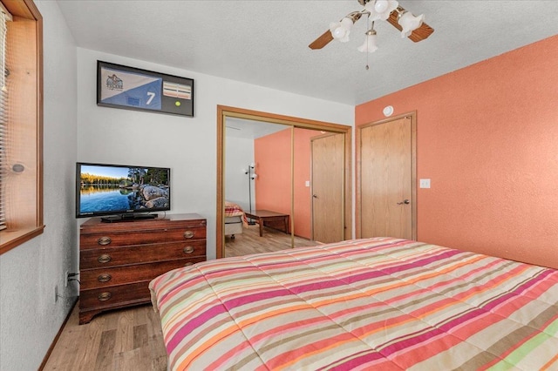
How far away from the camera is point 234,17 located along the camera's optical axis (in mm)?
2061

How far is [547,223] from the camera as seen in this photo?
2.33m

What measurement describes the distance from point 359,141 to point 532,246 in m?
2.42

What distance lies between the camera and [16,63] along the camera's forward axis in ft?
4.77

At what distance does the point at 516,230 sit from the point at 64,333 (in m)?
4.01

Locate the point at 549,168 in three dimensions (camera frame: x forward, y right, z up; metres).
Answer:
(2.31, 2.41, 0.15)

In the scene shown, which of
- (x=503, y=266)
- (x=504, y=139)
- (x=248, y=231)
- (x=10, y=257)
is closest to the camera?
(x=10, y=257)

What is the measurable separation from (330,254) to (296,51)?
2.00 m

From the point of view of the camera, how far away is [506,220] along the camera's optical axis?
2.57 metres

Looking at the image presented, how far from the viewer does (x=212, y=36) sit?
7.60ft

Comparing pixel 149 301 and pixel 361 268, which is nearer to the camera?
pixel 361 268

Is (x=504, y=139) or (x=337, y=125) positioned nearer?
(x=504, y=139)

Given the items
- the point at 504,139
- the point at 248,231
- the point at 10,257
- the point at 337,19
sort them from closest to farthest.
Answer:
the point at 10,257 → the point at 337,19 → the point at 504,139 → the point at 248,231

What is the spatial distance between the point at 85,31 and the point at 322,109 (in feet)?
9.62

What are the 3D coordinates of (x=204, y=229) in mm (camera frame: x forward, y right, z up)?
(2535, -728, -430)

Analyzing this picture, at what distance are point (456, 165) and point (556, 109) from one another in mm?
914

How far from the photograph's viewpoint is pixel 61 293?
6.56 feet

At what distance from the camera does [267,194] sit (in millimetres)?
4168

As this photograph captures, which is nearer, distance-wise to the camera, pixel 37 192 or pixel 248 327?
pixel 248 327

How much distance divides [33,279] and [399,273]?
6.59 ft

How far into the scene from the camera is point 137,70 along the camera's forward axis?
2756 millimetres

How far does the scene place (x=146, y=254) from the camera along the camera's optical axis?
2.30 m

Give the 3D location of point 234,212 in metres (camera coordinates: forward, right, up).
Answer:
(3.59, -0.61, -0.38)
